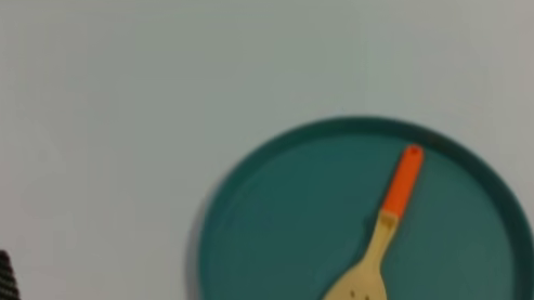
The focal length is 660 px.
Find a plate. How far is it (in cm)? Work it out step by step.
Pixel: (251, 227)
Edges: (202, 225), (529, 225)
Span in the image = 529 − 202 = 327 px
True span ≈ 23.0 cm
Depth = focal length × true span / span in the image = 660 × 23.0 / 327 = 46.4 cm
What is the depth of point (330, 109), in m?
0.59
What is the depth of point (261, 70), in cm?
63.9
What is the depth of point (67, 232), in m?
0.51
